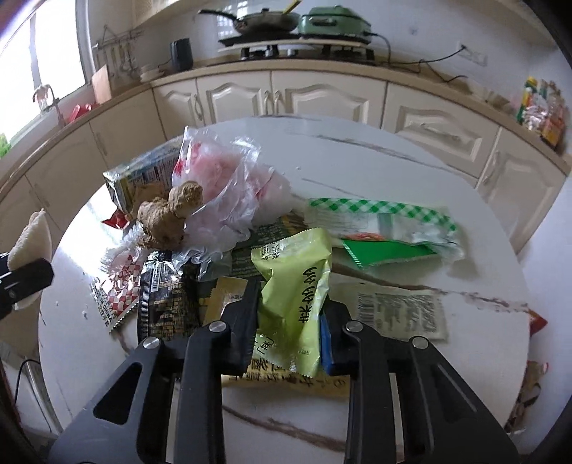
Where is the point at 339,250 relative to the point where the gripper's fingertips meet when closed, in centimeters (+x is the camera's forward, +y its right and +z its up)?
(3.7, 4.2, 2.0)

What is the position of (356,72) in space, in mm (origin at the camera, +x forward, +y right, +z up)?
(544, 232, 499)

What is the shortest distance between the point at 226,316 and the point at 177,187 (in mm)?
106

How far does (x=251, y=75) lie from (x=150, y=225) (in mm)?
822

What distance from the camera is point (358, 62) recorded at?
584mm

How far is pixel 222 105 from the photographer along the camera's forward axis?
2.853ft

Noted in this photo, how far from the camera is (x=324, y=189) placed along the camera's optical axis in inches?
8.84

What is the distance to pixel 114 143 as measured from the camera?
2.865ft

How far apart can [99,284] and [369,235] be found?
24.2 centimetres

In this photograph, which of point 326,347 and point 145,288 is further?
point 145,288

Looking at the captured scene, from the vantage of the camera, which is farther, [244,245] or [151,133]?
[151,133]

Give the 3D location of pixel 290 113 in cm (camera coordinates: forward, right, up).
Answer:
(76.9, 2.9, 44.6)

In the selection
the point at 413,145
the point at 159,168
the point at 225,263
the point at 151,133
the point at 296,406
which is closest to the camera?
the point at 296,406

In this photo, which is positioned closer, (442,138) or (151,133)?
(442,138)

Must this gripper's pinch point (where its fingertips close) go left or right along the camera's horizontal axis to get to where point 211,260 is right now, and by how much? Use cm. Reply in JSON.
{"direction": "left", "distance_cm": 4.8}

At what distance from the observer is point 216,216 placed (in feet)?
0.501

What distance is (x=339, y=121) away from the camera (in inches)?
14.04

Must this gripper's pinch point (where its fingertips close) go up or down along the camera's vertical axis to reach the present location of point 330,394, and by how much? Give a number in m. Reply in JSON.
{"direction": "down", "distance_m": 0.052}

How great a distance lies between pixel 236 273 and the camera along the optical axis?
15.1 centimetres

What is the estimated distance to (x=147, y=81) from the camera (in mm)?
1068

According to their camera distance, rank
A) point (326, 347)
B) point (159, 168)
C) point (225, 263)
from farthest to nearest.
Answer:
1. point (159, 168)
2. point (225, 263)
3. point (326, 347)

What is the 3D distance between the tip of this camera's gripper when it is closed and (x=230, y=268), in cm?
4.6

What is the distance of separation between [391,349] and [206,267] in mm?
123

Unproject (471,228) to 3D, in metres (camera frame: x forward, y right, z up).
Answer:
(0.175, 0.205, 0.000)

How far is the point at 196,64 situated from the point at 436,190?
159.9 cm

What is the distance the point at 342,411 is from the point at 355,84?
779 millimetres

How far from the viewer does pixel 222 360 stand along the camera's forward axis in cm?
6.4
